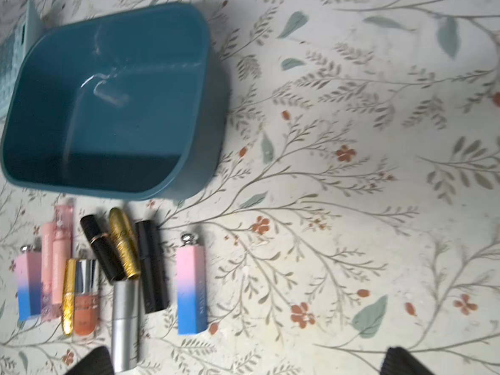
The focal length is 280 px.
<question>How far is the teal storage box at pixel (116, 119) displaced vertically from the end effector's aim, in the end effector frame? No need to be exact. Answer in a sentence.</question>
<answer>Move 0.02 m up.</answer>
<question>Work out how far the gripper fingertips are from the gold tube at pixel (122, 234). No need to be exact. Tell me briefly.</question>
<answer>Estimated at 0.23 m.</answer>
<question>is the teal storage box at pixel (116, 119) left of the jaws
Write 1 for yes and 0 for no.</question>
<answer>1</answer>
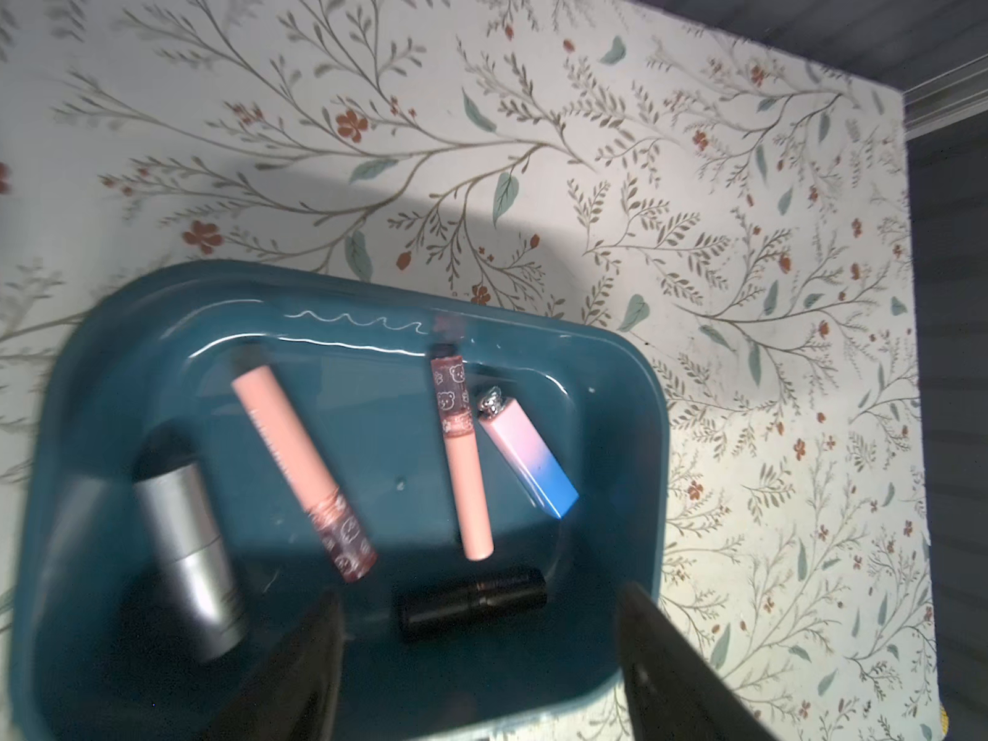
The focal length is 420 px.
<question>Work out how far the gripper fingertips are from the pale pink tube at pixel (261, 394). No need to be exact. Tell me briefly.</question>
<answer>Estimated at 0.13 m.</answer>
